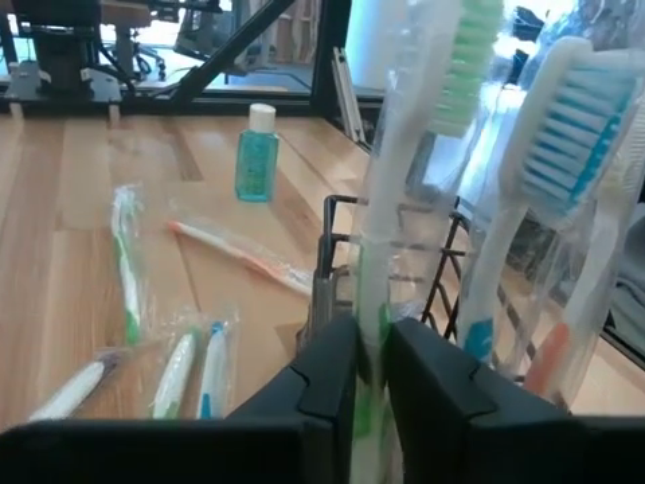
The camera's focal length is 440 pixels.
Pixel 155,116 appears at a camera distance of 60.2 cm.
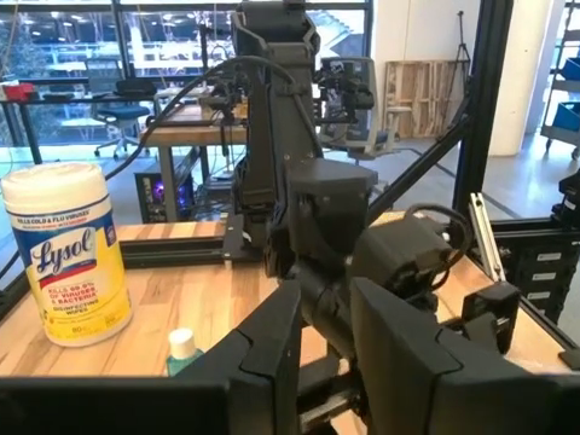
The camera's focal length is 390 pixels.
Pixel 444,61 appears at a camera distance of 457.0 cm.
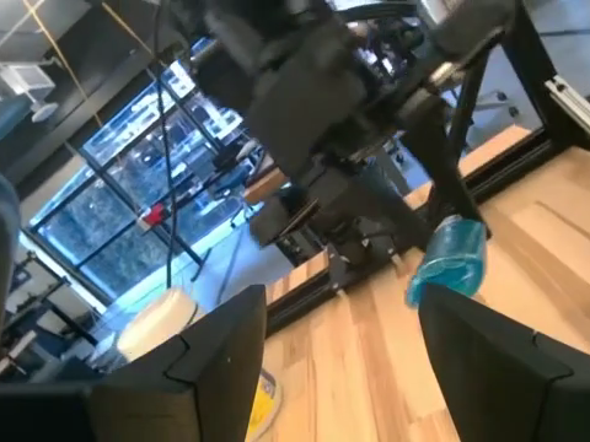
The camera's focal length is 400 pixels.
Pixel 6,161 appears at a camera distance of 465.3 cm.
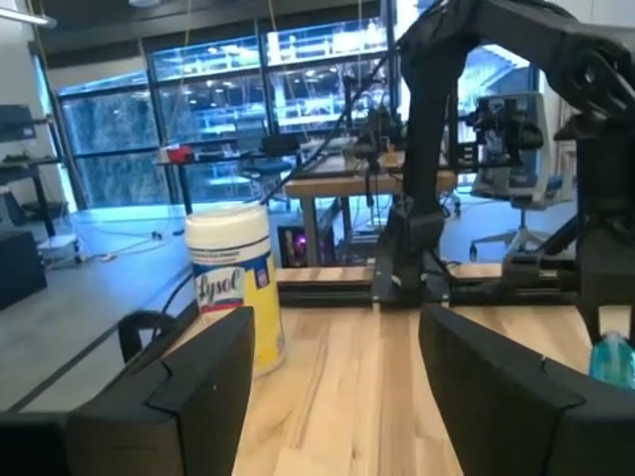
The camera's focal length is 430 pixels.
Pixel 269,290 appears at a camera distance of 53.5 cm.
